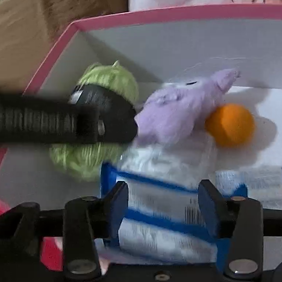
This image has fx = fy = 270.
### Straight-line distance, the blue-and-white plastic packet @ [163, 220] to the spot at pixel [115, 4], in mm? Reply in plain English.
About 267 millimetres.

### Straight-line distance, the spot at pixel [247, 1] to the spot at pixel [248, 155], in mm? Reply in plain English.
About 143 millimetres.

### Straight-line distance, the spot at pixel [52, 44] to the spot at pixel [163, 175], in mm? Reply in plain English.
About 237 millimetres.

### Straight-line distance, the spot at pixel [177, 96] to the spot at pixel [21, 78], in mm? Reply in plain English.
About 301 millimetres.

